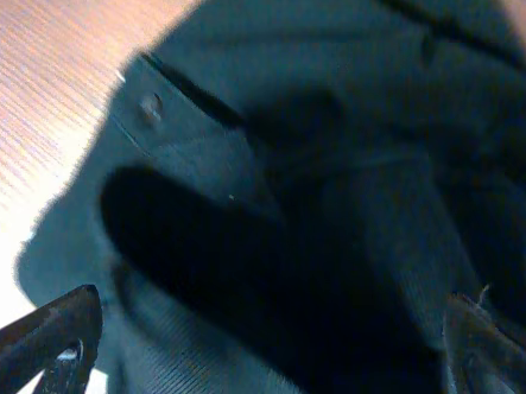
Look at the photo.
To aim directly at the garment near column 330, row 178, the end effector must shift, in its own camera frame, up.
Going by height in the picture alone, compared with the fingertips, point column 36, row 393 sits lower.
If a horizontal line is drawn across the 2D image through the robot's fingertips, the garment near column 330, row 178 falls above it.
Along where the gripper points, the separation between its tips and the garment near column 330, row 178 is 1.7 inches.
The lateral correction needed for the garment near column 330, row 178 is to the right.
